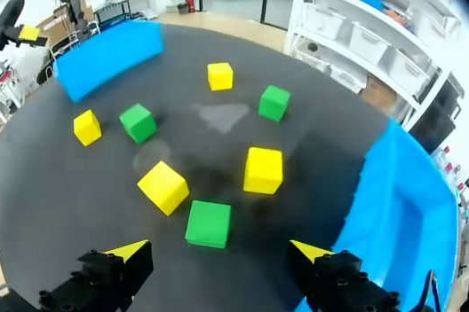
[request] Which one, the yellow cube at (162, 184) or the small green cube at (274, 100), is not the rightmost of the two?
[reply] the yellow cube
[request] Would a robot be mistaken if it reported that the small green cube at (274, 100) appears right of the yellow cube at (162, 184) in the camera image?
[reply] no
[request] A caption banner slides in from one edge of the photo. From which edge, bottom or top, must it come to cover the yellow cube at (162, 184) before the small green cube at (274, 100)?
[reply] bottom
